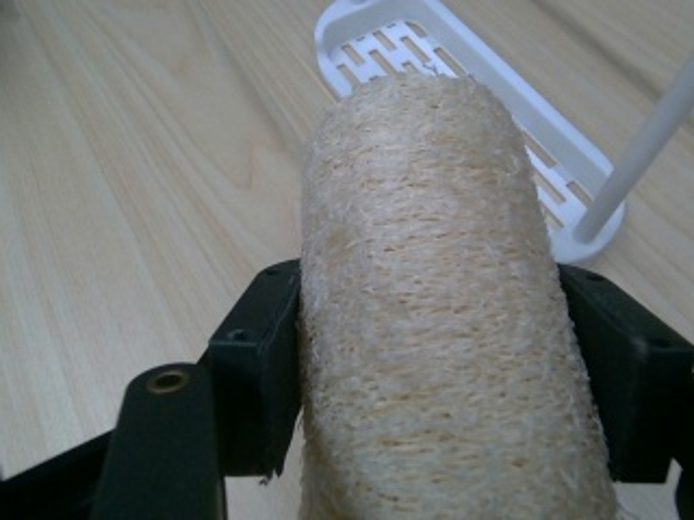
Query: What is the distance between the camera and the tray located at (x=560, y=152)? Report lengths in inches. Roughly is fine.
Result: 7 in.
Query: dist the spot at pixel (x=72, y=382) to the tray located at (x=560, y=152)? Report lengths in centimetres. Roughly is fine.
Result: Roughly 20 cm.
